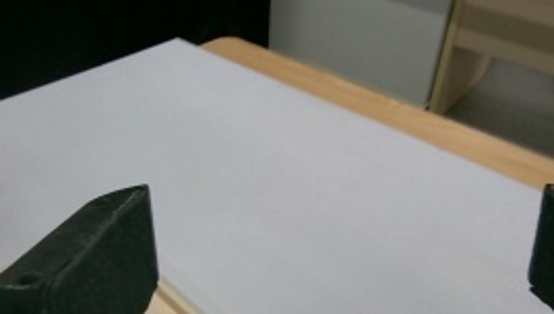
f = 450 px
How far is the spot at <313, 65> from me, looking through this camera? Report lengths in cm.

183.9 centimetres

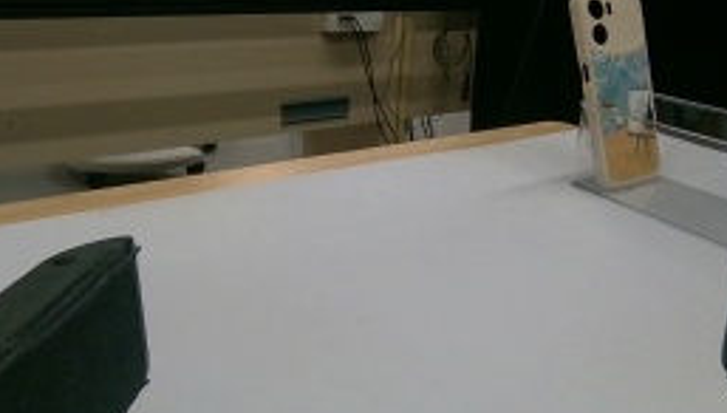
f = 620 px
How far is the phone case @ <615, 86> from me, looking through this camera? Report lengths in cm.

51.5 centimetres

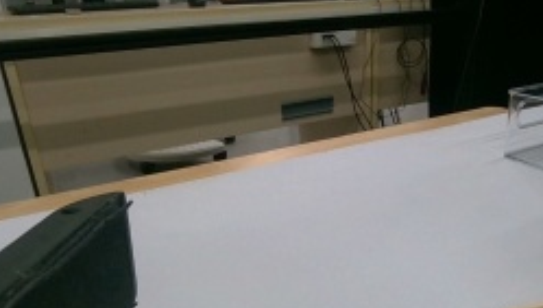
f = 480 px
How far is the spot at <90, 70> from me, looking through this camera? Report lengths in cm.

140.8 centimetres

